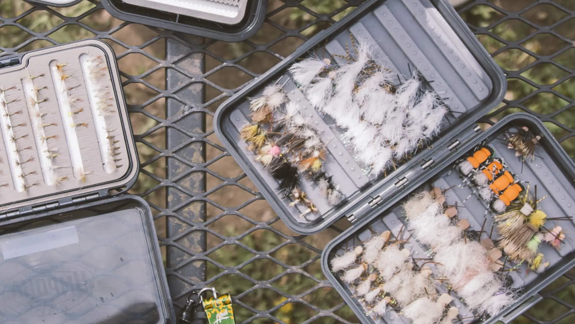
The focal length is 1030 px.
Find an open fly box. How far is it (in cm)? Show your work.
Pixel: (413, 173)
Endpoints: (301, 46), (530, 302)
Span in pixels = √((530 − 301)² + (302 − 46)²) = 343 px
True span ≈ 19.4 cm
Distance = focal length × true span ÷ span in pixels = 1030 × 19.4 ÷ 343 = 58.3 cm
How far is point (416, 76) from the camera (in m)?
0.583
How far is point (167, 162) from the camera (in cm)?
62.1
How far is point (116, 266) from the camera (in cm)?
59.6
